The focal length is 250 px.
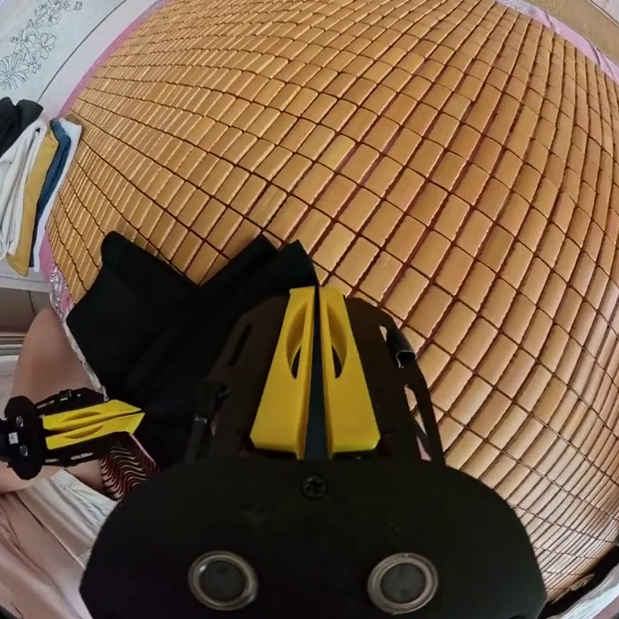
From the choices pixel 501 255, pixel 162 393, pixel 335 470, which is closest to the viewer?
pixel 335 470

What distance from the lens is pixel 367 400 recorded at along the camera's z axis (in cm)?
6.9

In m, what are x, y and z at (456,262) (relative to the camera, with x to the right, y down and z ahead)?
(0.119, -0.036, 0.180)

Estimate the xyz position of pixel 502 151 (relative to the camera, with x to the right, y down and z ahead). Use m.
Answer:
(0.184, -0.146, 0.163)

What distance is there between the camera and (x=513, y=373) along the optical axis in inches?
6.56

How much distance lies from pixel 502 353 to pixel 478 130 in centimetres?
20.8

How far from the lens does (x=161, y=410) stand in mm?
226

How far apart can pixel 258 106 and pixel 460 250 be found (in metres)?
0.261

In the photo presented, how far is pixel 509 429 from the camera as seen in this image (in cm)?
16.4

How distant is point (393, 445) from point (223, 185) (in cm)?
25.6

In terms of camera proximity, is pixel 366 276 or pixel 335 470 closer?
pixel 335 470

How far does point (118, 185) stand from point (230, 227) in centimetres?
22.5

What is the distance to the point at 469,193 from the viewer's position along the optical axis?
0.569ft

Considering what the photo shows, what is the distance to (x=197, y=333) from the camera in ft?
0.705

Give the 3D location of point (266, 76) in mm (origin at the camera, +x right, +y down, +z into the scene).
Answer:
(-55, -277, 218)

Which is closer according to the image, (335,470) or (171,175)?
(335,470)

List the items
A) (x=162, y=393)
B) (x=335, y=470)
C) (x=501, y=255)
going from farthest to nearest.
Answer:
1. (x=162, y=393)
2. (x=501, y=255)
3. (x=335, y=470)

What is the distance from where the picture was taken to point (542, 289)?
15.9cm

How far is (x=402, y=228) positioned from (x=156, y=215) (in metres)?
0.264

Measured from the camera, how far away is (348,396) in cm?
7.1

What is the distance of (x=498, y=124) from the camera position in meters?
0.160

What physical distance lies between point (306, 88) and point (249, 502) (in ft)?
1.058

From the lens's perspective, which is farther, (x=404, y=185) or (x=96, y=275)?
(x=96, y=275)
